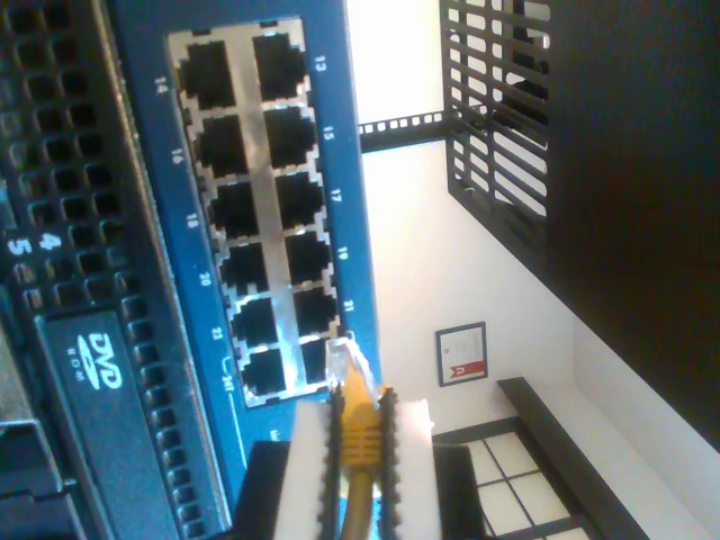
Of the spot at (x=197, y=36) and the spot at (x=523, y=502), which sits deeper in the scene?
spot at (x=523, y=502)
Find the distance between the spot at (x=9, y=46) and the camera. (in metres) Number only.
0.11
Is the spot at (x=462, y=269) or the blue switch at (x=253, y=214) the nearer one?
blue switch at (x=253, y=214)
